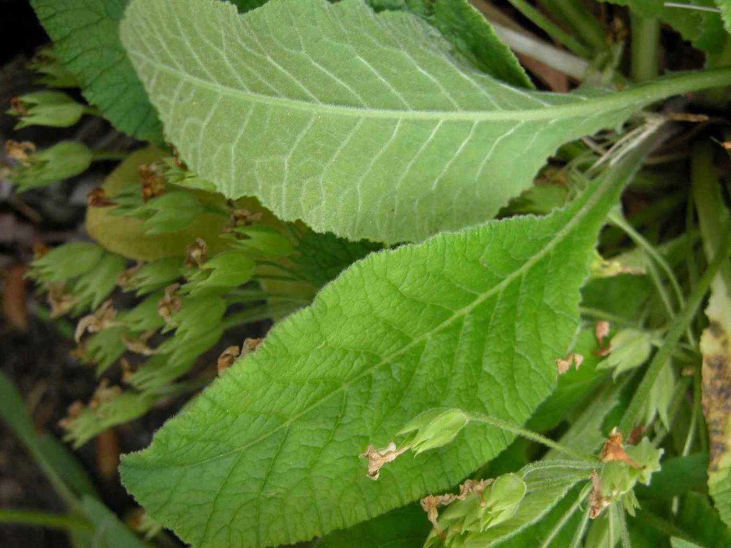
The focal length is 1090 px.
(1) I'm checking: the green stem near (531, 436) further than 500 millimeters from the camera?
a) No
b) Yes
Solution: a) No
(2) I'm checking: the point at (190, 44) further than 390 millimeters from the camera?
a) Yes
b) No
Solution: b) No
(3) I'm checking: the point at (656, 8) further than 330 millimeters from the camera?
a) No
b) Yes
Solution: a) No
(4) I'm checking: the point at (353, 105) further than 480 millimeters from the camera?
a) Yes
b) No
Solution: b) No
(5) I'm checking: the point at (404, 148) further than 500 millimeters from the camera?
a) No
b) Yes
Solution: a) No
(6) How far is the green stem near (531, 436) located from the point at (404, 148)?
a) 156 millimeters
b) 71 millimeters
c) 750 millimeters
d) 342 millimeters
Solution: b) 71 millimeters
